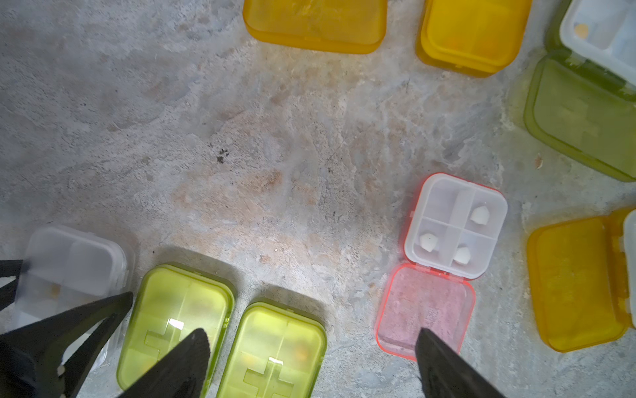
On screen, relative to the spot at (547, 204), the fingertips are lower.
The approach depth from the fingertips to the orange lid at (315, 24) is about 13.8 cm.
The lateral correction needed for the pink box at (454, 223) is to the right.
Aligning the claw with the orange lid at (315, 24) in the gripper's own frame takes 0.4 cm to the right and 12.8 cm up.
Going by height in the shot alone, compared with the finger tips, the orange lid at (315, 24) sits higher.
